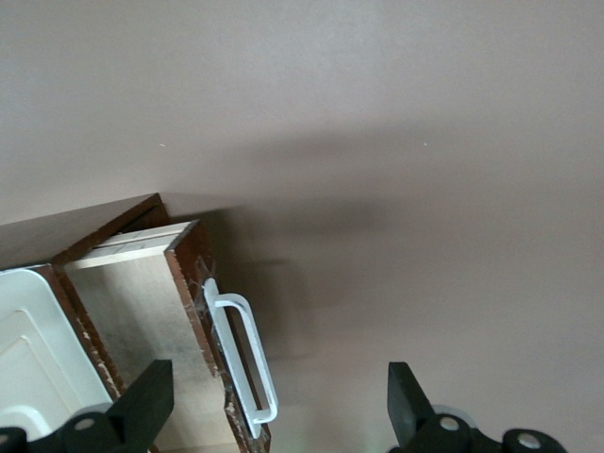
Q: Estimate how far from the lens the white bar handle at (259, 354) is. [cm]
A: 39
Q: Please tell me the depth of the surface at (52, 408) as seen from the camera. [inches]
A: 12
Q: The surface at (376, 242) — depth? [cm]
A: 50
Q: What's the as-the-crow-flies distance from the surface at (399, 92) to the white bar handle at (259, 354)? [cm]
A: 34
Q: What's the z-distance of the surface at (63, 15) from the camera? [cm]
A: 42
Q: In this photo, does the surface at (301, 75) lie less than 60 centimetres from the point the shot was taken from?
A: Yep
